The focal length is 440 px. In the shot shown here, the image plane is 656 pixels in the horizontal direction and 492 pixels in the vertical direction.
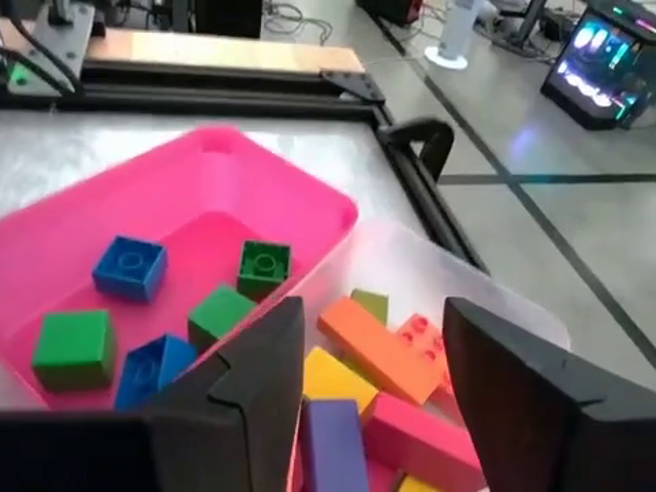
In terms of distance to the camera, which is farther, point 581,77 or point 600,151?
point 581,77

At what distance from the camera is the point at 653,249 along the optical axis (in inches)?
77.02

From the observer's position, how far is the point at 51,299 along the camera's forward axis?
0.257m

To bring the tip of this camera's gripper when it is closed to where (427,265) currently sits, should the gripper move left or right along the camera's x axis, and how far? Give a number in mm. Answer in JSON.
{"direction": "right", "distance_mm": 49}

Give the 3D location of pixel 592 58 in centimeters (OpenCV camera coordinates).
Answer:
(162.2, -115.2, 270.2)

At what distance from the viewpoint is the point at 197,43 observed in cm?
53.1

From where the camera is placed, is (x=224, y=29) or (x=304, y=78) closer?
(x=304, y=78)

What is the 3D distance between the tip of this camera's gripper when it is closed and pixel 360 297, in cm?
17.3

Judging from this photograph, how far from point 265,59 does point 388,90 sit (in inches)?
86.65

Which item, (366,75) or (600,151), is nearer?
(366,75)

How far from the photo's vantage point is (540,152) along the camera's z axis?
7.852 feet

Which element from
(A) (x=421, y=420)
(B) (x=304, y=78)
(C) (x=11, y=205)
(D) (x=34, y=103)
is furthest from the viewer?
(B) (x=304, y=78)

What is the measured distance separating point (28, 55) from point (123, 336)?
1.022ft

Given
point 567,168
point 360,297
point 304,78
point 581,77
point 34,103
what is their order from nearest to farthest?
point 360,297 < point 34,103 < point 304,78 < point 567,168 < point 581,77

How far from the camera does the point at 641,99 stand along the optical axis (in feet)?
8.738

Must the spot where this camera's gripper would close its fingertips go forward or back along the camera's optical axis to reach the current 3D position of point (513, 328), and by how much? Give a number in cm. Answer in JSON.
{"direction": "back", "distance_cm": 2.3}

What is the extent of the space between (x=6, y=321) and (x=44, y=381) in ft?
0.157

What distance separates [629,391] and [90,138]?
41.3cm

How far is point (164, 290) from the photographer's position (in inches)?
11.15

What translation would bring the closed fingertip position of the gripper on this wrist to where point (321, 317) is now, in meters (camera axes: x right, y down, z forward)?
(-0.014, 0.023, 0.148)

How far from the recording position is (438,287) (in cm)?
27.2

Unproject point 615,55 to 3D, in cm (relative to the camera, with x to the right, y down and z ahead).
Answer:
(167.6, -111.0, 256.6)

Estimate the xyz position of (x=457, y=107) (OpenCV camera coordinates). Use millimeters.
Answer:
(754, -809, 2587)

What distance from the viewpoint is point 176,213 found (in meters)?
0.315

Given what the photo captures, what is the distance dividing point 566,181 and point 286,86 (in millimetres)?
2140

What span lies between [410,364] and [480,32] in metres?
3.912

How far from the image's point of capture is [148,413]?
0.035 m
